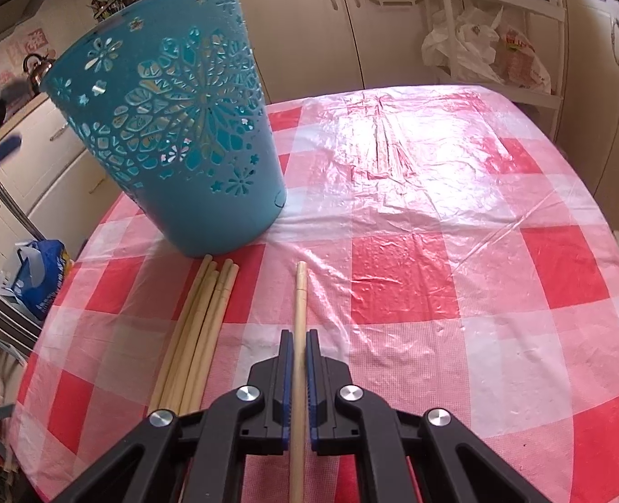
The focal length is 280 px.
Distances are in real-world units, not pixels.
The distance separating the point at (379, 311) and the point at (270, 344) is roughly 5.7 centimeters.
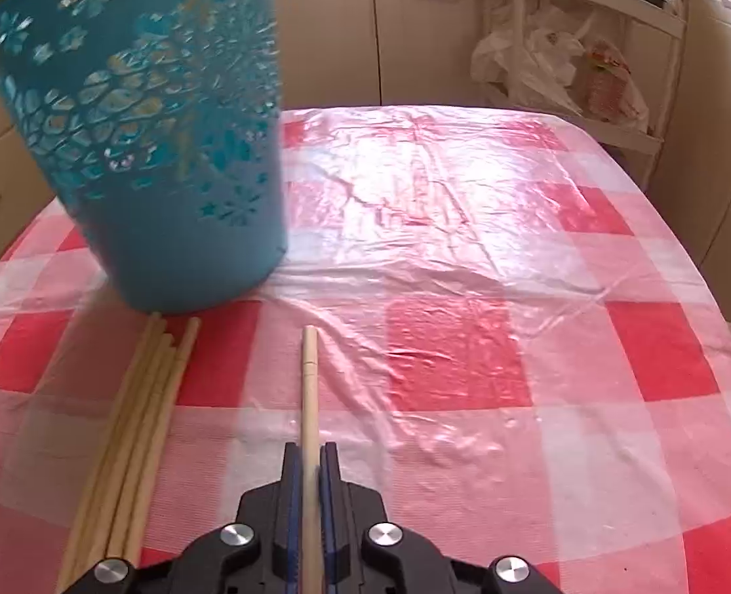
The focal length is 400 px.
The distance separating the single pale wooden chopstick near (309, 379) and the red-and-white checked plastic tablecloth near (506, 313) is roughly 9.1 centimeters.
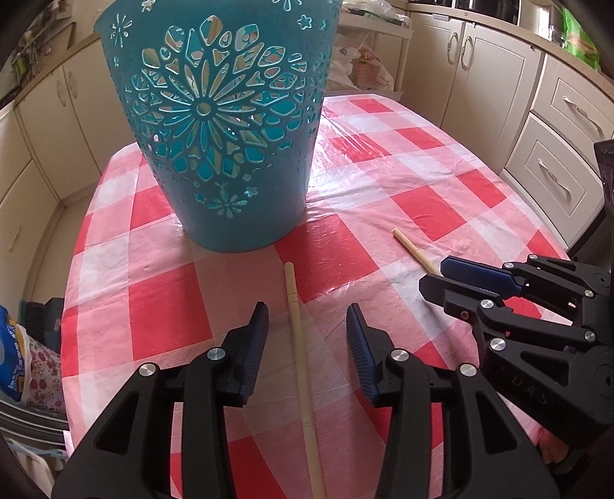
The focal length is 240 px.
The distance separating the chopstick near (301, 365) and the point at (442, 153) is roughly 29.8 centimeters.
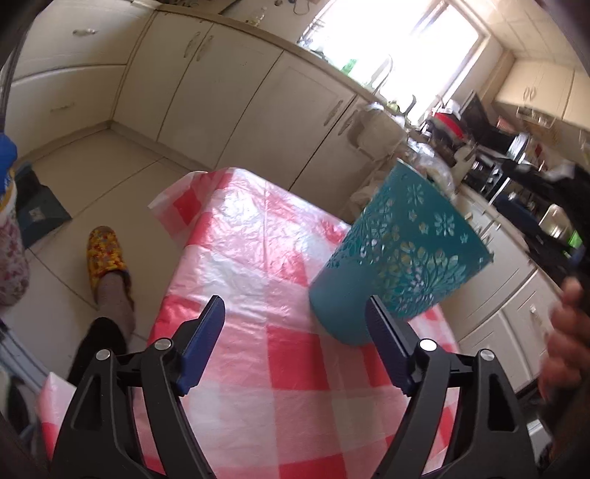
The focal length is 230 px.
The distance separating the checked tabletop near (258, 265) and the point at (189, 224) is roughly 23.0 centimeters.
